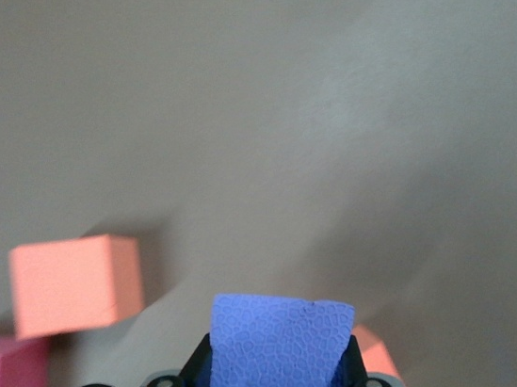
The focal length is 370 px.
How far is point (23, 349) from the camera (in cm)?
26.3
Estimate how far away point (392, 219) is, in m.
0.330
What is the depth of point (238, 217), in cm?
31.5
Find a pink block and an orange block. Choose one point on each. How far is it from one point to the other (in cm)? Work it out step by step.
Pink block: at (22, 359), depth ≈ 26.1 cm
Orange block: at (80, 283), depth ≈ 24.0 cm
Offset across the image ≈ 8.0 cm
Depth offset = 26.1 − 24.0 = 2.1 cm
Total distance = √(offset across the image² + depth offset²) = √(8.0² + 2.1²) = 8.3 cm
